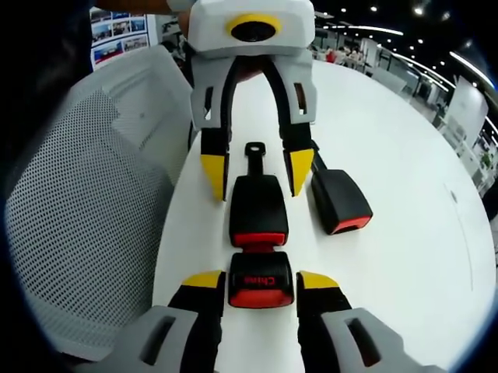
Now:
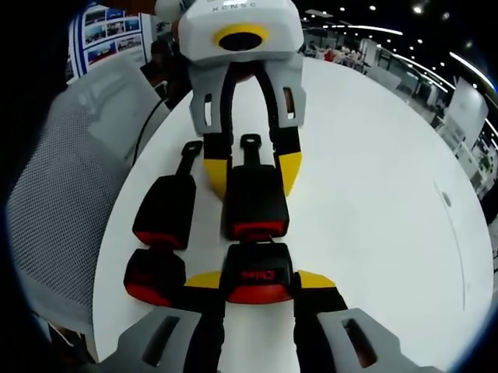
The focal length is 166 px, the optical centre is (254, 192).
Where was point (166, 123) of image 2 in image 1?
hidden
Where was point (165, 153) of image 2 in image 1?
hidden
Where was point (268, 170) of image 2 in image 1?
moved
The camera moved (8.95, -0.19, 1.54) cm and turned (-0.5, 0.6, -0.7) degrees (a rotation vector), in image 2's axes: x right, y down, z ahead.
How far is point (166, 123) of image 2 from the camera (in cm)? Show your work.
Same point in image 1: hidden, so can't triangulate
Depth ≈ 28.3 cm
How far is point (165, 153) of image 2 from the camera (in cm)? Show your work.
Same point in image 1: hidden, so can't triangulate
Depth ≈ 22.7 cm
